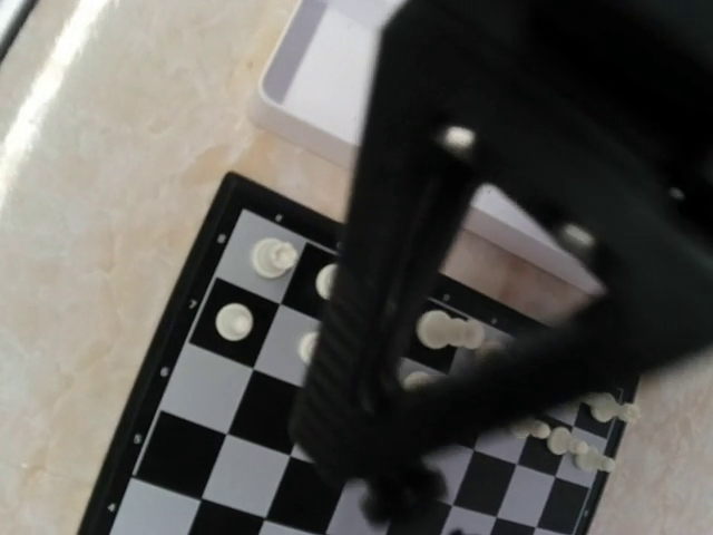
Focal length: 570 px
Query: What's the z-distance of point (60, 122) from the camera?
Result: 0.240 metres
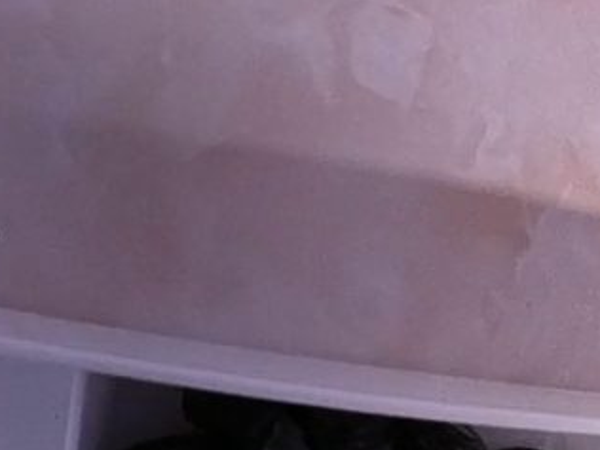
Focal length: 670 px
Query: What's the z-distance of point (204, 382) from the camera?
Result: 0.096 metres
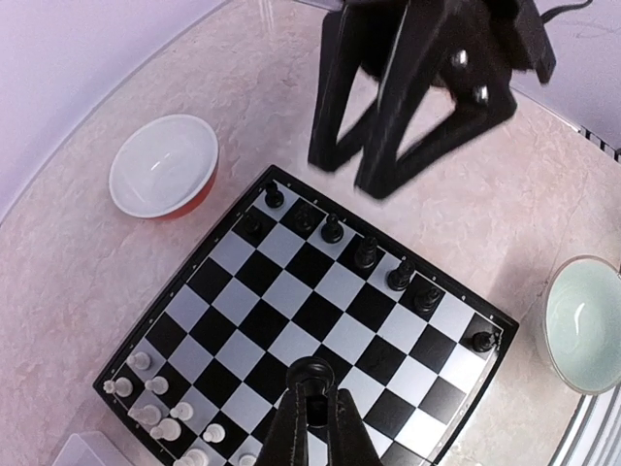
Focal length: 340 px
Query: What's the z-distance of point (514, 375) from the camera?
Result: 0.256 metres
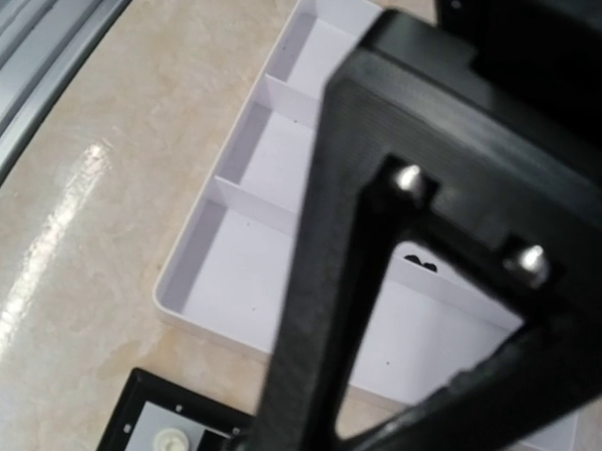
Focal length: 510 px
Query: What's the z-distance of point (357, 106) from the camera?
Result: 0.071 metres
